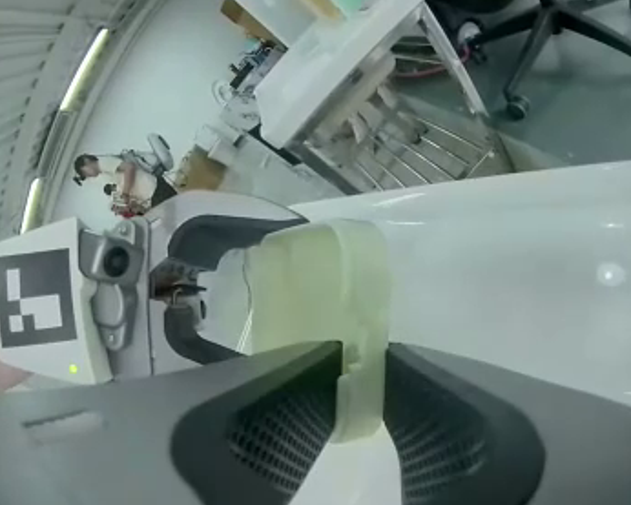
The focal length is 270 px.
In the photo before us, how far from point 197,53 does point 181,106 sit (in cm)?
90.9

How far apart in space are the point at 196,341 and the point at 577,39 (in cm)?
122.4

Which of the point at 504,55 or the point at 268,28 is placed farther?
the point at 268,28

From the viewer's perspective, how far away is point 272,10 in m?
0.988

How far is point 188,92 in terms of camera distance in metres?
3.967

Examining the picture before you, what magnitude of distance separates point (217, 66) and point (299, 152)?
14.791 feet

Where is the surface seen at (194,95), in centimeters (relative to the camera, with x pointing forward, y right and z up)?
(401.9, -210.7, 249.6)

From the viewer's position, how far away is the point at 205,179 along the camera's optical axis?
4161 mm

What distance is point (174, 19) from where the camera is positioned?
315.4 centimetres

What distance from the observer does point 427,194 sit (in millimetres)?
189

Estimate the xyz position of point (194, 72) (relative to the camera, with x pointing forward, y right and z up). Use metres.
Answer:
(3.776, -2.077, 2.798)

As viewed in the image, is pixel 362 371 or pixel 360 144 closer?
pixel 362 371

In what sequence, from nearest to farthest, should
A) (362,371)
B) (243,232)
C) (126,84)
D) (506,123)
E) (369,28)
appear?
(362,371)
(243,232)
(369,28)
(506,123)
(126,84)

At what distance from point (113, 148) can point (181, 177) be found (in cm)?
157.6

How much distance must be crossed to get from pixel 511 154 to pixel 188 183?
4.242 metres

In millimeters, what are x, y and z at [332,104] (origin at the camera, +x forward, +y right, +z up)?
(543, 30, 320)

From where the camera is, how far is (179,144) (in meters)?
4.459

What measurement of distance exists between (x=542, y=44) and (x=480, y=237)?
0.862 metres

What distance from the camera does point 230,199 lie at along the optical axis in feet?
0.610

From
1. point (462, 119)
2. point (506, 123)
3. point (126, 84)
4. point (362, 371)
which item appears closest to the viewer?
point (362, 371)

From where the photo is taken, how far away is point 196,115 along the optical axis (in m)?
4.237

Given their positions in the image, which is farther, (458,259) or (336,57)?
(336,57)

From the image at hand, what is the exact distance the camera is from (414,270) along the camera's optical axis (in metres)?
0.184
